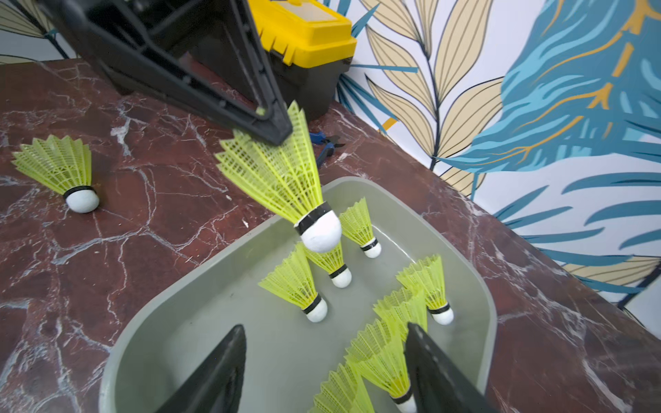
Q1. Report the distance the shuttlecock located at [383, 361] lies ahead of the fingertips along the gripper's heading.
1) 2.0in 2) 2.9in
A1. 2

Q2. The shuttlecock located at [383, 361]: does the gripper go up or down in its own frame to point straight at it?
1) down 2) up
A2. 1

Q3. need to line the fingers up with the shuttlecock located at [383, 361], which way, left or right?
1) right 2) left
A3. 1

